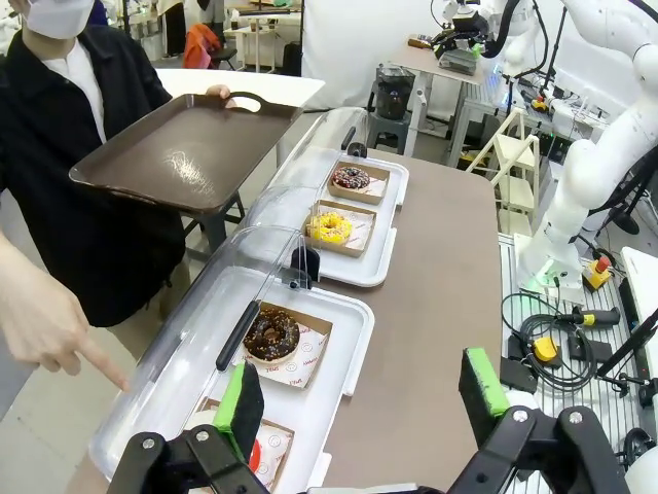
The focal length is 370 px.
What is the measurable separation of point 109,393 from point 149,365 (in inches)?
44.08

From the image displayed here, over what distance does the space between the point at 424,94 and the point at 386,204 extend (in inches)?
60.02

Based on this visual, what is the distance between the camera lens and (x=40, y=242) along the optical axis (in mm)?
549

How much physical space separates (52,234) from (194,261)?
1.371 meters

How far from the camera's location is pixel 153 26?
12.887 ft

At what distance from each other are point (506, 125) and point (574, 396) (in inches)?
60.86

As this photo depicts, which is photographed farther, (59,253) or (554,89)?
(554,89)

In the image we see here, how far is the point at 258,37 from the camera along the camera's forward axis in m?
3.570

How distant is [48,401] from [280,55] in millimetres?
3826

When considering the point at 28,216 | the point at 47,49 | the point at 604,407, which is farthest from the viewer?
the point at 604,407

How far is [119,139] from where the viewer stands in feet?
1.752

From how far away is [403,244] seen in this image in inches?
31.85

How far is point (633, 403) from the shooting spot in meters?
0.660

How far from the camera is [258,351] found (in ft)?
1.863

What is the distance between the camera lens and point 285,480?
449 mm

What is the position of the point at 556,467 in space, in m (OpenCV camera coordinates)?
(0.064, 0.060, 0.078)

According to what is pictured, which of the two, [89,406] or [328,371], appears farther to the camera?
[89,406]

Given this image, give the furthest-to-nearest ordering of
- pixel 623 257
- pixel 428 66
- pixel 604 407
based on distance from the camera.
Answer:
pixel 428 66 > pixel 623 257 > pixel 604 407

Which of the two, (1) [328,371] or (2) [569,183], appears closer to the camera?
(1) [328,371]

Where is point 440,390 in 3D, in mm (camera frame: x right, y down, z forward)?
(186, 229, 568)

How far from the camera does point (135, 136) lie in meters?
0.566

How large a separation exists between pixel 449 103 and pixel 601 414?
10.017 ft

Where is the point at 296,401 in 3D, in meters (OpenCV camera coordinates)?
(-0.048, 0.229, 0.538)
